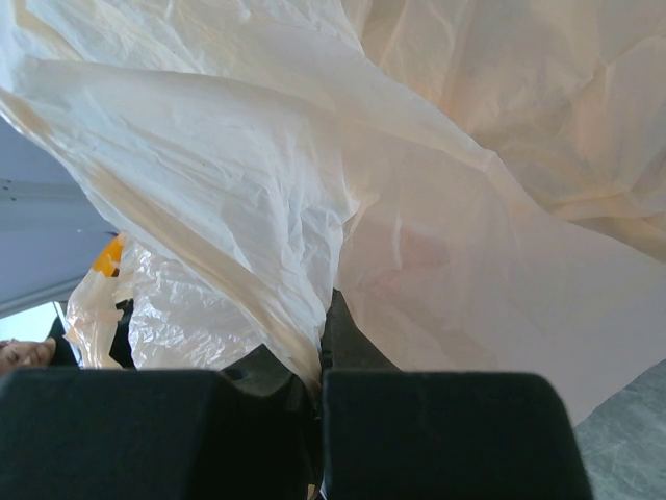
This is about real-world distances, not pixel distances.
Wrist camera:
Measured point to point, the spot at pixel x=358, y=367 and the spot at pixel x=55, y=403 are 5.6 centimeters apart.
The camera sees the spot at pixel x=278, y=416 at a depth of 4.5 centimeters.
Along the camera's viewing axis, the spot at pixel x=55, y=403 is 3.2 centimeters out.
The depth of the spot at pixel x=619, y=408 is 21.5 centimeters.
From where the picture was taken, the spot at pixel x=644, y=466 is about 21.3 centimeters away.
Of the spot at pixel x=377, y=401 and the spot at pixel x=358, y=367, the camera is farther from the spot at pixel x=358, y=367.
From the lens, the spot at pixel x=471, y=481 is about 2.9 centimeters away.
